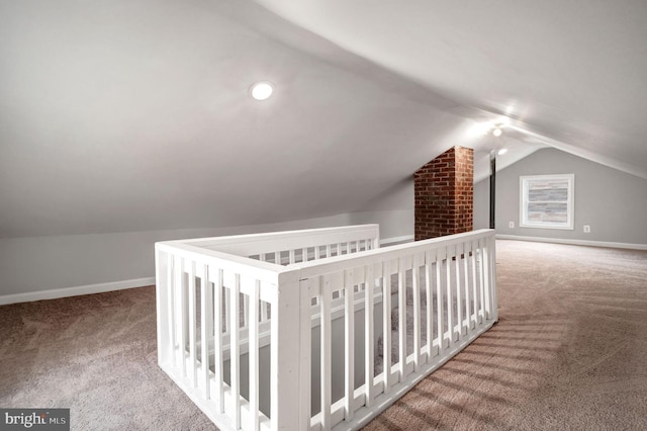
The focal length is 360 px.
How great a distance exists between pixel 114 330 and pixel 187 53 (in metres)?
2.02

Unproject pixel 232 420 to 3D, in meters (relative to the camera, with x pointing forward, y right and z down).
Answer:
(1.50, -0.38, 0.86)

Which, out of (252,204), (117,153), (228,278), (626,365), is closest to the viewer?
(228,278)

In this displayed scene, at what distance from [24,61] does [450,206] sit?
4.67 m

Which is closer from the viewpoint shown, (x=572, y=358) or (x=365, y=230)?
(x=572, y=358)

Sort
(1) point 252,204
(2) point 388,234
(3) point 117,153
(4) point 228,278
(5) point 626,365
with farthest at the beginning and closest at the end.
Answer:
(2) point 388,234
(1) point 252,204
(3) point 117,153
(5) point 626,365
(4) point 228,278

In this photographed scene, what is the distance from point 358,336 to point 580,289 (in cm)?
236

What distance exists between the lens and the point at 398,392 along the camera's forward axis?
1.71 meters

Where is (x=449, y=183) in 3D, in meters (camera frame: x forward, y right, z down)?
(5.12, 1.79, -0.45)

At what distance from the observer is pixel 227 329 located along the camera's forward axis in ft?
7.55

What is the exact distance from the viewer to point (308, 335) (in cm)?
134

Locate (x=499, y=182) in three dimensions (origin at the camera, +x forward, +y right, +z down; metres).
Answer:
(7.65, 3.75, -0.70)

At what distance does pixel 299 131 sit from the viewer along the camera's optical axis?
3.35 m

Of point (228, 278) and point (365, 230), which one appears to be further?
point (365, 230)

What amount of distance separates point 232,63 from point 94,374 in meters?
2.03

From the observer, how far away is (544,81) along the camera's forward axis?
1.65 m

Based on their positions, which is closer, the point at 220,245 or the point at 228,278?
the point at 228,278

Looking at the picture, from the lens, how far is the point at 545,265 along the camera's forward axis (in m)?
4.84

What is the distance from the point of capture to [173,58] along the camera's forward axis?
2184 millimetres

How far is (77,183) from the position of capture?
113 inches

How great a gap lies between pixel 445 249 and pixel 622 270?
3.80m

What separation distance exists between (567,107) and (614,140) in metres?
1.00

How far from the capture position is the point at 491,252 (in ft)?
8.80
